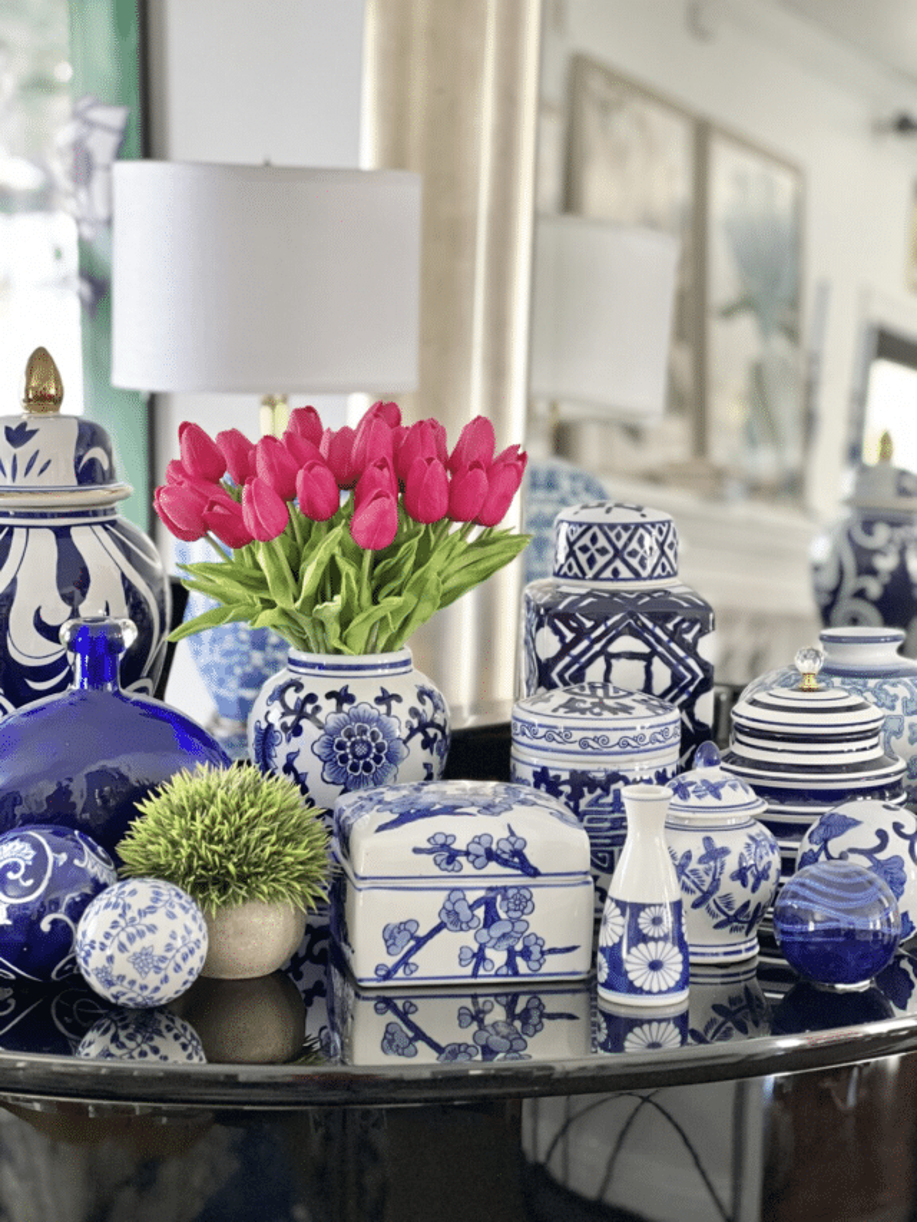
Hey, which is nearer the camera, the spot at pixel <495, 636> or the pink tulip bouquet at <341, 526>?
the pink tulip bouquet at <341, 526>
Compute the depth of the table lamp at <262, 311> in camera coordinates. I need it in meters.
2.96 metres
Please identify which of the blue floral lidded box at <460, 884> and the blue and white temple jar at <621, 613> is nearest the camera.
the blue floral lidded box
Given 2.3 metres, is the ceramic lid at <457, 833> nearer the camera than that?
yes
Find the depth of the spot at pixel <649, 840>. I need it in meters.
1.63 metres
